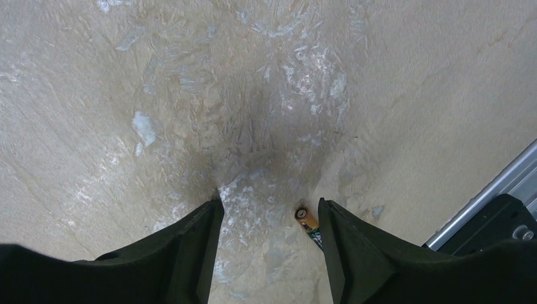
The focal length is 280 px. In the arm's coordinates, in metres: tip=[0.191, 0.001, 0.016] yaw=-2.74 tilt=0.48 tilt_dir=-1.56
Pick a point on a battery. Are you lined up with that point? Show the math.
Battery: pixel (304, 218)
Going straight down, the gripper lands at: (266, 194)
Error right in the picture: about 0.022 m
Error up in the picture: about -0.017 m
Picture right, in the arm's axes = (cos(yaw), sin(yaw)) = (cos(-2.74), sin(-2.74)) = (-0.920, -0.391)
Picture up, in the arm's axes = (-sin(yaw), cos(yaw)) = (0.391, -0.920)
Move = error right * picture right + error up * picture up = 0.022 * (-0.920, -0.391) + (-0.017) * (0.391, -0.920) = (-0.027, 0.007) m
Target = tip + move = (0.191, 0.001) + (-0.027, 0.007) = (0.164, 0.008) m
Distance to move = sqrt((-0.027)^2 + 0.007^2) = 0.028 m
Lined up (within 0.02 m)? 0.028 >= 0.02, so no
